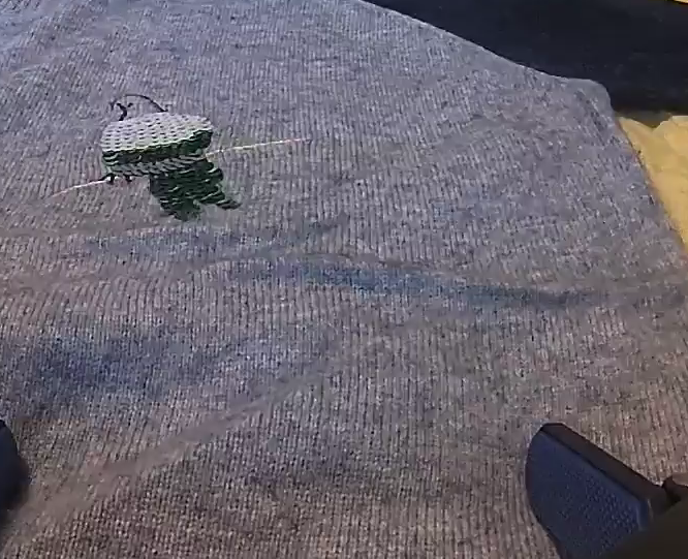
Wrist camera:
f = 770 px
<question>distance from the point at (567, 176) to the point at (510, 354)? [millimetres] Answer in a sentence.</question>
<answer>A string stretched from the point at (567, 176) to the point at (510, 354) would measure 74mm.</answer>
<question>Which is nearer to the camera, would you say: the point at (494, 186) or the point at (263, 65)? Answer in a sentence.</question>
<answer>Looking at the point at (494, 186) and the point at (263, 65), what sits nearer the lens is the point at (494, 186).</answer>
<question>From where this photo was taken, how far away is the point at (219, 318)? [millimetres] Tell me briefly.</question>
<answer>The camera is separated from the point at (219, 318) by 168mm.</answer>
